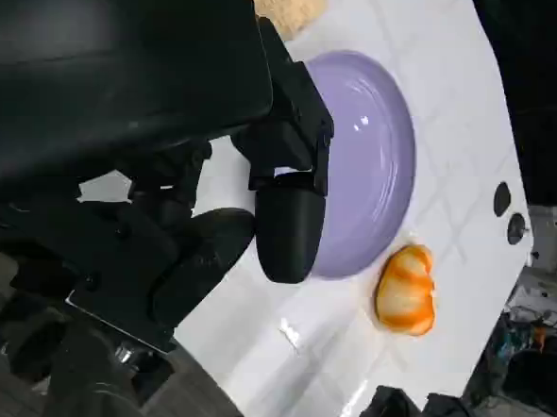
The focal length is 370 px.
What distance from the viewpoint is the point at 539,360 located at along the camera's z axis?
151.4 centimetres

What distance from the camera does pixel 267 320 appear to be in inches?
12.44

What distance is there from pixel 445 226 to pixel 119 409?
1.424 feet

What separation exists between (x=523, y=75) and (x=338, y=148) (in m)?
0.649

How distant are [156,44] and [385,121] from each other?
1.079ft

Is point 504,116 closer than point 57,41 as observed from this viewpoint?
No

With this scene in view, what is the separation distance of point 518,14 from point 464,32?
358 millimetres

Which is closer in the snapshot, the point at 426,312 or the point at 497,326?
the point at 426,312

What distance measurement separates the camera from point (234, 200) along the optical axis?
0.281 m

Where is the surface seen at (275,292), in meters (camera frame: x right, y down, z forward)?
(-0.003, 0.072, 0.318)

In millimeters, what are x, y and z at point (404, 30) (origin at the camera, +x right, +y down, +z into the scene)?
(131, -186, 384)

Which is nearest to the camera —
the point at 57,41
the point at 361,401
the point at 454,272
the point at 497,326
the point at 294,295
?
the point at 57,41

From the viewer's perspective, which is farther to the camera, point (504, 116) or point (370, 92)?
point (504, 116)

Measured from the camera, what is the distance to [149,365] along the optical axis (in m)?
0.847

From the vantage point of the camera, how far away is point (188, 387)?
949 millimetres

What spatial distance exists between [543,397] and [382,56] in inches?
65.70

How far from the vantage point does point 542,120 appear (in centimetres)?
77.9

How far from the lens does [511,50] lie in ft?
2.417

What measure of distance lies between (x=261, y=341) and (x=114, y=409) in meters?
0.180

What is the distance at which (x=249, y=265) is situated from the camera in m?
0.298

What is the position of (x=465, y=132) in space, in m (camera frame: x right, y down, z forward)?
(0.248, -0.101, 0.489)

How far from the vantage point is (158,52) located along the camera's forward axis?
65mm

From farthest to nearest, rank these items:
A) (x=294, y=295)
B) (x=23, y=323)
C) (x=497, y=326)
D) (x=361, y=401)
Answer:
(x=497, y=326), (x=23, y=323), (x=361, y=401), (x=294, y=295)
